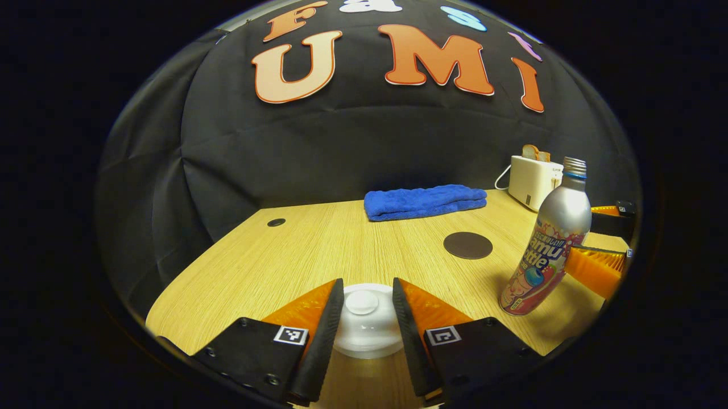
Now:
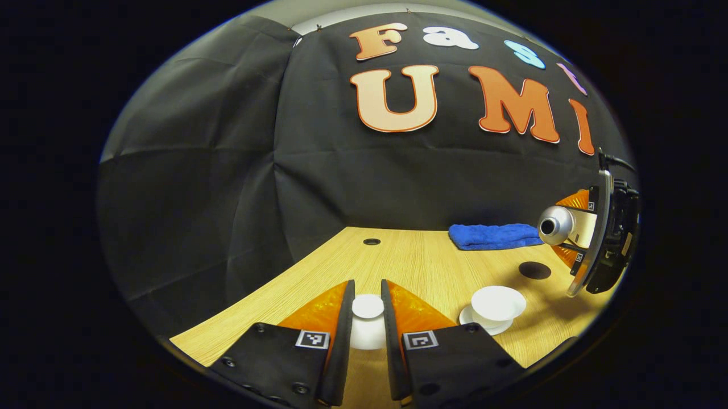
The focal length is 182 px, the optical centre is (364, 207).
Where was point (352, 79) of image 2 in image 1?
[254, 60]
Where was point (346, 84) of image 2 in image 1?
[249, 66]
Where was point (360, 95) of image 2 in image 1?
[258, 73]
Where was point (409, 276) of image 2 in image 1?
[296, 260]
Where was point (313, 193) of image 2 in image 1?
[220, 180]
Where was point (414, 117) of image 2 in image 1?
[309, 82]
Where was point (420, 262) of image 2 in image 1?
[316, 242]
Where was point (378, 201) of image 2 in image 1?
[281, 178]
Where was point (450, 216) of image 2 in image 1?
[365, 182]
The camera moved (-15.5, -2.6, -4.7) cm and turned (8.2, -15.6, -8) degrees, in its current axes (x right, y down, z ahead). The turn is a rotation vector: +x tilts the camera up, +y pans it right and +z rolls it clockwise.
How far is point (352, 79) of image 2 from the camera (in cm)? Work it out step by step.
In image 1: (254, 60)
Lens distortion: too large to triangulate
Depth ≈ 55.0 cm
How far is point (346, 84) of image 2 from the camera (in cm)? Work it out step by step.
In image 1: (249, 66)
Lens distortion: too large to triangulate
Depth ≈ 56.5 cm
